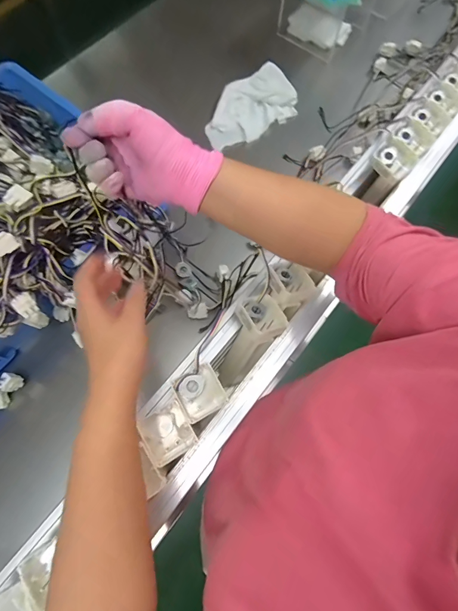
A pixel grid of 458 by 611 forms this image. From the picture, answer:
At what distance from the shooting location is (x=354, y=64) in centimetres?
96.8

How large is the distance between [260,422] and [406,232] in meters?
0.254

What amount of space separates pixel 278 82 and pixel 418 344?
73.6 centimetres

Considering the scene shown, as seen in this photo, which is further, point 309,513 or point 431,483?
point 309,513

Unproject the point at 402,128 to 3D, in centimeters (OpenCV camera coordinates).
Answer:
(27.0, -27.6, 53.0)

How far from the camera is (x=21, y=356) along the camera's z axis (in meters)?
0.563

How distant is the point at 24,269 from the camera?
0.430m

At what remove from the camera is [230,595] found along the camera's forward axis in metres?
0.215

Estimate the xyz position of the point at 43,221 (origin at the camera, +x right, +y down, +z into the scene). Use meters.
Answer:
(-0.247, -0.112, 0.454)

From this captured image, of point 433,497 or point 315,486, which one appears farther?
point 315,486

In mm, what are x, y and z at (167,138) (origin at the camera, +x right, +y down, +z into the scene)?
(-53, -144, 292)

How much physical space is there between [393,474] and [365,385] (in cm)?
6.5

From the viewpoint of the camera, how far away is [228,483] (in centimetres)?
35.6

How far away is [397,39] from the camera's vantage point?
90.3cm

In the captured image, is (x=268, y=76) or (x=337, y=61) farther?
(x=337, y=61)

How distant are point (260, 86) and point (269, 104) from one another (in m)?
0.051

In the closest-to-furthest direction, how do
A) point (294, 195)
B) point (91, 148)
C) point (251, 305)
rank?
point (91, 148) < point (294, 195) < point (251, 305)

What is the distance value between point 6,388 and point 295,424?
42.7cm

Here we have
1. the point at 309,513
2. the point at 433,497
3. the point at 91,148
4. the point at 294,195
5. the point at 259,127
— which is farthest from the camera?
the point at 259,127

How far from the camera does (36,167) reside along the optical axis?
0.514m

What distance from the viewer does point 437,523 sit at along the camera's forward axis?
0.594ft

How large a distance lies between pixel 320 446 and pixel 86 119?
33.2 cm

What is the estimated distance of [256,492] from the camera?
0.276 m
